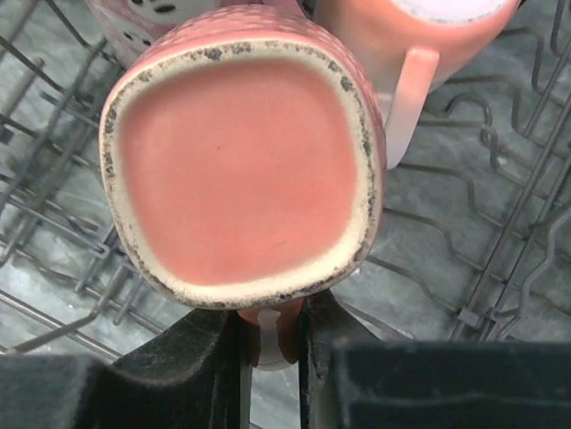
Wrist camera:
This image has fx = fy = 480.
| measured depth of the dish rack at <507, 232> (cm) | 28.0 |
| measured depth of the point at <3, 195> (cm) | 25.4 |
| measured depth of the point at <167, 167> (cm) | 7.6 |
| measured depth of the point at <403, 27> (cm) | 19.0 |
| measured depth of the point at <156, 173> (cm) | 7.6 |
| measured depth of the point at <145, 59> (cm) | 7.2 |
